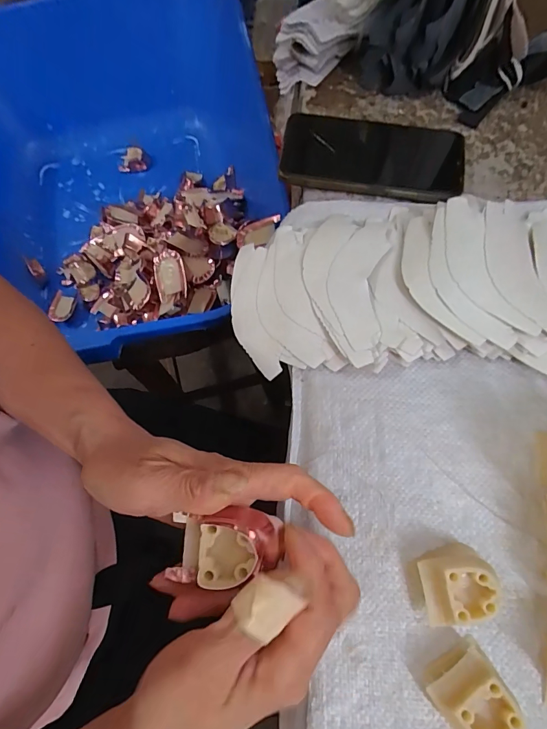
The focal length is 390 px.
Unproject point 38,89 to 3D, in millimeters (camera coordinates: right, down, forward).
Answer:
(-389, -444, 721)

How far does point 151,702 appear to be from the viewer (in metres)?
0.136

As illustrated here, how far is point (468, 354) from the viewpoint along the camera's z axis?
1.001ft

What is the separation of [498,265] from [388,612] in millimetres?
257

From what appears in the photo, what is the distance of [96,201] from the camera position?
73.0cm

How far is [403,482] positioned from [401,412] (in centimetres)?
5.1

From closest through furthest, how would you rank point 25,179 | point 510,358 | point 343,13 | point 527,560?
1. point 527,560
2. point 510,358
3. point 343,13
4. point 25,179

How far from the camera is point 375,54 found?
41.3 cm

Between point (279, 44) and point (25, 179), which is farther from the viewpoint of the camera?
point (25, 179)

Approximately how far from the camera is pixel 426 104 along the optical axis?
42.5 centimetres

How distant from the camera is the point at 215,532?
173 mm

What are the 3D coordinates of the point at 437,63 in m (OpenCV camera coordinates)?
(0.156, -0.278, 0.409)

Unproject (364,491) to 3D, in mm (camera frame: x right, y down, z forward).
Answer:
(65, 92, 261)

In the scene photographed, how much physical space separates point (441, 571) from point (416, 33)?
454 millimetres

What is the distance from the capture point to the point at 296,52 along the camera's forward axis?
431 mm

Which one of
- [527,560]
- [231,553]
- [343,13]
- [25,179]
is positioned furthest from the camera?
[25,179]

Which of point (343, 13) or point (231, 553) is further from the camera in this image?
point (343, 13)

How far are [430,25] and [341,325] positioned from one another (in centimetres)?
29.6

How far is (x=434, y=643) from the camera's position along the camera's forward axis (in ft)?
0.724

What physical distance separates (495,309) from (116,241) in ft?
1.783

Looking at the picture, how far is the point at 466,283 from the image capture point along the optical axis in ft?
0.969

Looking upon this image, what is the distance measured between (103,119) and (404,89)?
0.579 metres

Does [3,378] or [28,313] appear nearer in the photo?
[3,378]
